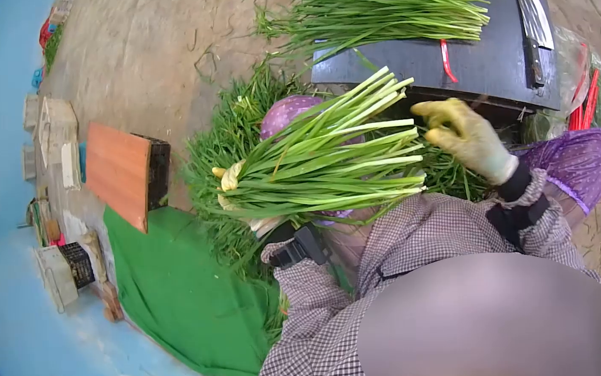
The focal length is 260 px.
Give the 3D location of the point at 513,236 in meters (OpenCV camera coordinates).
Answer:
(0.319, 0.078, 0.295)

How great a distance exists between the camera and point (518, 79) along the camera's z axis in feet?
1.246

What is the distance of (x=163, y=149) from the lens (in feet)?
3.317

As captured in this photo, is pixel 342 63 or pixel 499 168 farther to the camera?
pixel 342 63

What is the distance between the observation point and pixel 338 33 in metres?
0.503

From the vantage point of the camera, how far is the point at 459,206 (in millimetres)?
407

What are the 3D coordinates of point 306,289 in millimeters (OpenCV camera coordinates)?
(6, 165, 404)

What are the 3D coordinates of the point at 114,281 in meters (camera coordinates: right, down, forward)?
(-1.381, 0.658, 1.450)

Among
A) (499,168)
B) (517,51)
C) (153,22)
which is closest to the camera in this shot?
(499,168)

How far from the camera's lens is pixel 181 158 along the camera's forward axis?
1105mm

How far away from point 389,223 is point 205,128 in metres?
0.892

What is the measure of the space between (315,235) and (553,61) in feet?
2.149

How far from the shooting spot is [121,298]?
56.94 inches

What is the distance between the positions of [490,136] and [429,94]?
0.227m

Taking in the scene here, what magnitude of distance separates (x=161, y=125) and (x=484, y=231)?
1.296 m

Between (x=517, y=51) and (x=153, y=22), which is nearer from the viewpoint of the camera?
(x=517, y=51)

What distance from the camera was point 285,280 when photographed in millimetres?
417

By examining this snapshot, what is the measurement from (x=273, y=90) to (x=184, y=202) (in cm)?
65.0

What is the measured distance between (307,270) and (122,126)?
4.529 feet

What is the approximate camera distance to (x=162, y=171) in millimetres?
1058

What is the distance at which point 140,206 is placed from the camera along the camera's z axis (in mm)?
835

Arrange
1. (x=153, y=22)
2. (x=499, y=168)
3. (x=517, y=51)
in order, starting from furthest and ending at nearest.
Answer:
(x=153, y=22), (x=517, y=51), (x=499, y=168)
